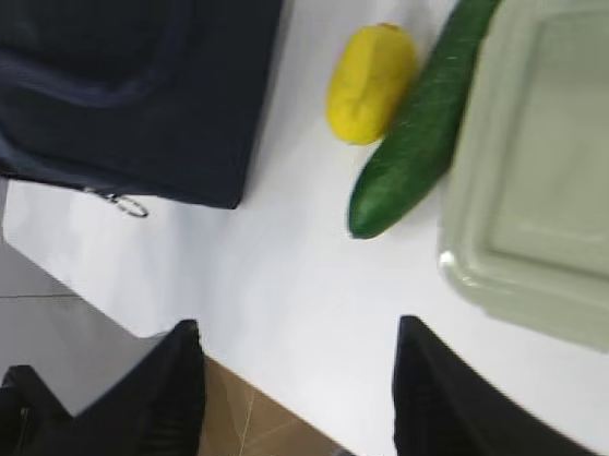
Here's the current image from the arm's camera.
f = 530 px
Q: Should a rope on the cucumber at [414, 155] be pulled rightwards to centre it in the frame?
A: No
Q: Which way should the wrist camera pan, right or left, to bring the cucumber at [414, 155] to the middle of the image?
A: Right
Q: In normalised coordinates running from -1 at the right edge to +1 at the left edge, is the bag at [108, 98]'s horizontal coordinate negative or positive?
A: Positive
